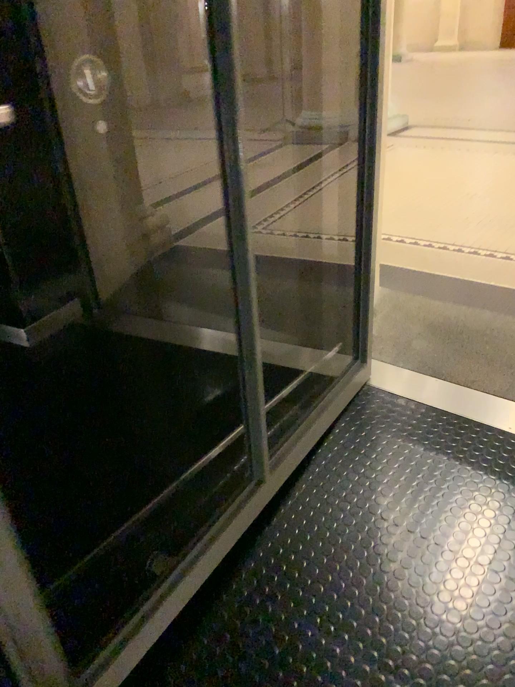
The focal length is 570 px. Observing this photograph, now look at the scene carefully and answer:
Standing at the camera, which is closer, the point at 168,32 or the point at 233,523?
the point at 168,32

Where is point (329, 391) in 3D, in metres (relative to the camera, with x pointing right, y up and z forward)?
(0.23, -0.18, 1.82)

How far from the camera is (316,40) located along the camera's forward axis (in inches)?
59.4

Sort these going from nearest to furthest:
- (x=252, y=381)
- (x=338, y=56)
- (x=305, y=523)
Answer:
(x=252, y=381) < (x=305, y=523) < (x=338, y=56)

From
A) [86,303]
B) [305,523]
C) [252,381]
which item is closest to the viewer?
[86,303]

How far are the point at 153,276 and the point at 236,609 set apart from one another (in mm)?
771

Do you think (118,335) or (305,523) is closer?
(118,335)

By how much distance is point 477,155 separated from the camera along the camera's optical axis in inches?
182

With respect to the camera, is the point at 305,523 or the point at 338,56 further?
the point at 338,56

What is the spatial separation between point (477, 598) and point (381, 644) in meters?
0.25

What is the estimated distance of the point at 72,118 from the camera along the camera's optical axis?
3.26 ft

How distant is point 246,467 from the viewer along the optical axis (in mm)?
1459

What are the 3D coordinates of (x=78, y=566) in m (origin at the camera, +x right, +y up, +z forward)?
(-0.41, -0.53, 1.31)

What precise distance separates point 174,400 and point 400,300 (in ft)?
4.99

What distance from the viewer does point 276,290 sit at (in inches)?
65.3

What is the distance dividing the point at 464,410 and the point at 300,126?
1007 millimetres

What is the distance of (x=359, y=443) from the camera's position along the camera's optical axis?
5.67 ft

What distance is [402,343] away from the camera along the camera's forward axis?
7.28 ft

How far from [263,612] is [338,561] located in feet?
0.72

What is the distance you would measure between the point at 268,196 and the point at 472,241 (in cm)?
210

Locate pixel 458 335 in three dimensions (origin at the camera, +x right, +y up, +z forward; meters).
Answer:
(0.79, 0.00, 2.23)

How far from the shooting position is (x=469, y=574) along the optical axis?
4.31ft

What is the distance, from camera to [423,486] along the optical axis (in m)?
1.55
